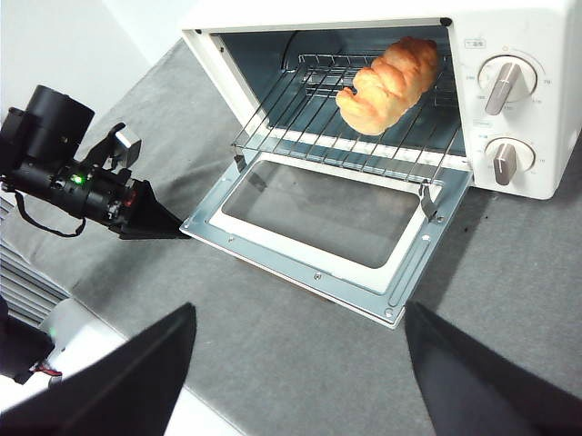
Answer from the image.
Question: Laying a cloth over one half of the frame, right or left, which half leaves the bread @ (387, 84) covered? Answer in JSON.
Answer: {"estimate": "right"}

Question: Which way would a fan aimed from the oven @ (509, 28) at the bread @ (387, 84) push the air, right or left as seen by the camera? Answer in JSON.
Answer: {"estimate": "left"}

Question: Would someone who claims the oven @ (509, 28) lies left of the image centre be mistaken? Answer in JSON.
Answer: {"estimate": "yes"}

